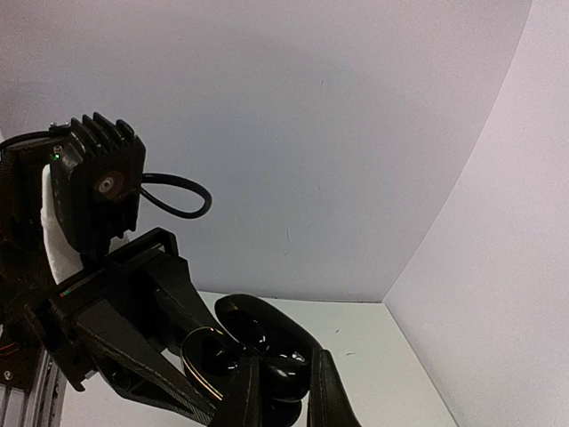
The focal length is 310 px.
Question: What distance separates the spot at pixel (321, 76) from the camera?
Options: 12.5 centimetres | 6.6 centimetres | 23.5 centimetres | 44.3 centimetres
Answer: 44.3 centimetres

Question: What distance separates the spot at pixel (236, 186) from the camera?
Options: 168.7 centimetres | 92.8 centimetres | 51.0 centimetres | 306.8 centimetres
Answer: 51.0 centimetres

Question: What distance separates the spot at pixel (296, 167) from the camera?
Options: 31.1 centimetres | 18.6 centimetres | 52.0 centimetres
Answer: 52.0 centimetres

